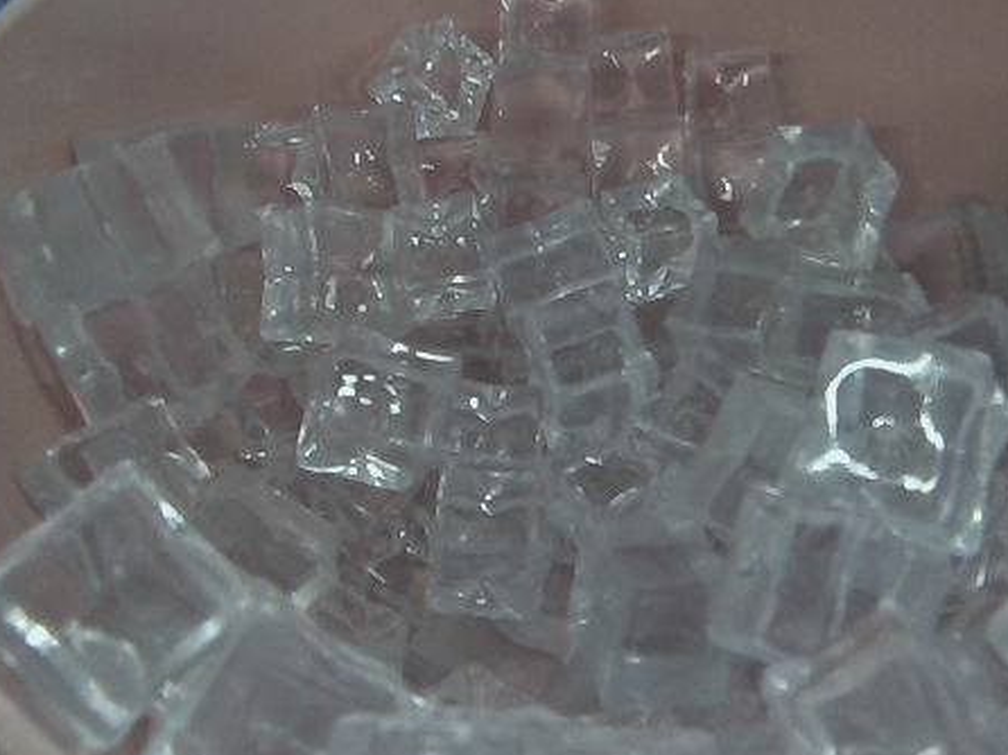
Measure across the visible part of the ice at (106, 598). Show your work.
Actual span ~ 2.6 cm
Opposite edges: (21, 682), (183, 524)
Span in pixels = sqrt((183 - 21)**2 + (682 - 524)**2) = 226 px
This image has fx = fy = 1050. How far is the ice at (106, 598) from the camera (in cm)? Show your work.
Distance = focal length * actual span / span in pixels = 1050 * 2.6 / 226 = 12.1 cm
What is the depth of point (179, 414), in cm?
17.6
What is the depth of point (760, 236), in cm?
21.0
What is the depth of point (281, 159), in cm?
20.3
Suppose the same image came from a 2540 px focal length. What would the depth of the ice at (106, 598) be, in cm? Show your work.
Distance = focal length * actual span / span in pixels = 2540 * 2.6 / 226 = 29.2 cm
